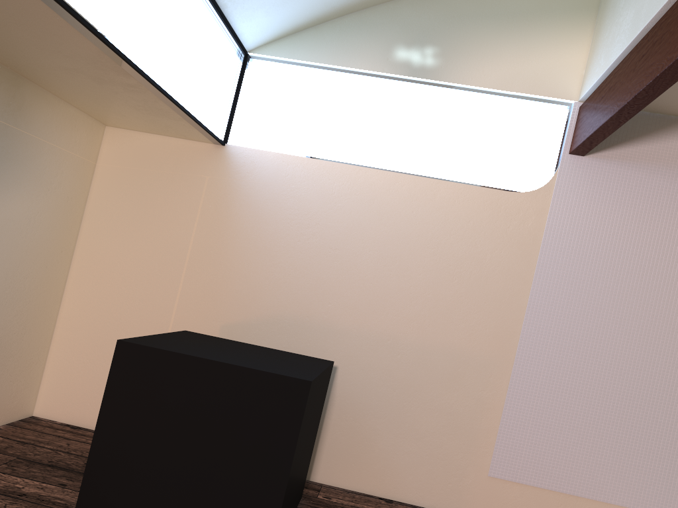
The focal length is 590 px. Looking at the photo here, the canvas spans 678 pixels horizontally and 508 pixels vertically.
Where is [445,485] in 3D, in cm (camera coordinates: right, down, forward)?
(63, 123, 348)

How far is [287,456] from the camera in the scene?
245 cm

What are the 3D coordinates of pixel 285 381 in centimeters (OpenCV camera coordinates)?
(-23, 44, 245)

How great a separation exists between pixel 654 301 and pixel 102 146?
3.50 m

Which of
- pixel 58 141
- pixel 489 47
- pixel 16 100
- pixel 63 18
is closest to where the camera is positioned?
pixel 63 18

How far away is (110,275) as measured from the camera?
3721 mm

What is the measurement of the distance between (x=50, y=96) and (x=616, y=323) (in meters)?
3.42

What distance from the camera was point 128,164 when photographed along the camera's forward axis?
3.76 m

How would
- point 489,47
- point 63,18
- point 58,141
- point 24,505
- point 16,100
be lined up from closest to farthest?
point 63,18
point 24,505
point 16,100
point 58,141
point 489,47

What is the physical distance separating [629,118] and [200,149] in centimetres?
244

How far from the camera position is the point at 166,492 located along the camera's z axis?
2507mm

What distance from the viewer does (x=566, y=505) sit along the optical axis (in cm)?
340

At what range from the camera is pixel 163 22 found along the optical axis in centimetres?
273

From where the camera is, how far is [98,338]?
3.71 m

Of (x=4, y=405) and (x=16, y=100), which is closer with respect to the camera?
(x=16, y=100)

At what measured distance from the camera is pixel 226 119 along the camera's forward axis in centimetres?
370

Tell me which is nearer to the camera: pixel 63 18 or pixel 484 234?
pixel 63 18

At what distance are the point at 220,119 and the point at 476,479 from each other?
8.80 feet

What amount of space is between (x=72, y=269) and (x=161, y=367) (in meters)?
1.62

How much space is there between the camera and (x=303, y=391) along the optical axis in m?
2.44

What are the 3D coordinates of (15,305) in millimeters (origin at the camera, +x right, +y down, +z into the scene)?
(-1825, 161, 3310)

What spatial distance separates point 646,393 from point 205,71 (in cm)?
310

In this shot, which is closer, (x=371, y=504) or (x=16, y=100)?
(x=16, y=100)
